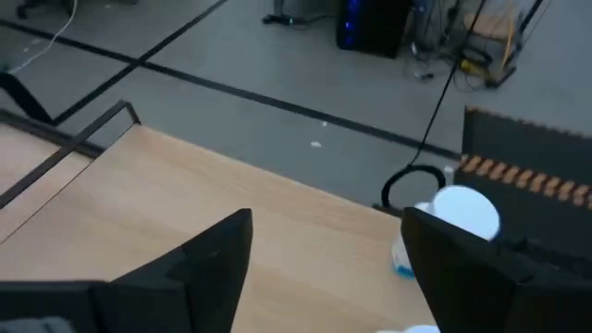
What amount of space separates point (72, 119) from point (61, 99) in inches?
9.21

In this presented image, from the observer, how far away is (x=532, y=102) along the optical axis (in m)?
1.927

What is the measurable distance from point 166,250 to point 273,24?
2.565 meters

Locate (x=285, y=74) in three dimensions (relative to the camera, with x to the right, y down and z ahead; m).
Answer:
(-0.082, -0.643, 2.053)

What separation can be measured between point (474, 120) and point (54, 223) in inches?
80.37

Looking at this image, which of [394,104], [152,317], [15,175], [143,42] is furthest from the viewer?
[143,42]

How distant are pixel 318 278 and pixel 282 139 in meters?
1.462

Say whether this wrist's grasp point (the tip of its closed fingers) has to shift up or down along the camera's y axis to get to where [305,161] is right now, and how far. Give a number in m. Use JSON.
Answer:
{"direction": "up", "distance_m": 0.055}

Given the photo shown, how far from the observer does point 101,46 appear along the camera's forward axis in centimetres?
222.4

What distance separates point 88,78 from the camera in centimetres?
198.5

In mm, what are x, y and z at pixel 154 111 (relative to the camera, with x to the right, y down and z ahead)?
(-857, -343, 1796)

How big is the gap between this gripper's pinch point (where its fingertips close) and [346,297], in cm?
14.6

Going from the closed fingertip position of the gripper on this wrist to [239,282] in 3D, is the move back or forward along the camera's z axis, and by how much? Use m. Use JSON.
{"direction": "back", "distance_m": 0.019}

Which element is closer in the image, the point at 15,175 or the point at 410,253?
the point at 410,253

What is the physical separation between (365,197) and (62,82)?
2.064 m

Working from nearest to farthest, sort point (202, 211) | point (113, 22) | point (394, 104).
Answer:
point (202, 211) < point (394, 104) < point (113, 22)

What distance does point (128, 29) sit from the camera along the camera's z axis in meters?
2.386

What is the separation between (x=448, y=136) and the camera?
171.6cm

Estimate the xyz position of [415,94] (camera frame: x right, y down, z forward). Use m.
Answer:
(0.771, -0.479, 1.944)

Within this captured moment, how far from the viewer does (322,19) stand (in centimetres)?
253.4

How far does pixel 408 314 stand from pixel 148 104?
196.4cm

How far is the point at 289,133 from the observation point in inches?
66.96

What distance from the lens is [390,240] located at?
25.8 cm

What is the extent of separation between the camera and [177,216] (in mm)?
267

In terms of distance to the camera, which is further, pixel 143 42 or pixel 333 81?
pixel 143 42

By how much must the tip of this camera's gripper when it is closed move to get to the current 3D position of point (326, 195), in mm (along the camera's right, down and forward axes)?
(17, 7, 176)

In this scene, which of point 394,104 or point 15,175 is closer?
point 15,175
